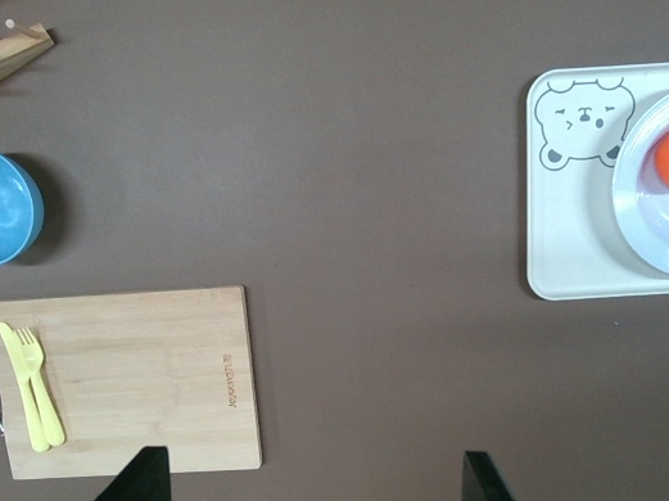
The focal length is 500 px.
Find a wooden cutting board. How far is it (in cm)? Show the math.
Position in the image: (145, 369)
Edge pixels: (0, 393), (251, 376)
Size in the image = √((251 − 0)² + (393 − 376)²) = 252 px
True size ≈ 32.4 cm
Depth = focal length × true size / size in the image = 500 × 32.4 / 252 = 64.3 cm
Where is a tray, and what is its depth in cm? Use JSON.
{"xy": [579, 256], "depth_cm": 59.9}
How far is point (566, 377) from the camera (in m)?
0.63
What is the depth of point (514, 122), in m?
0.58
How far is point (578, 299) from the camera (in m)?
0.61
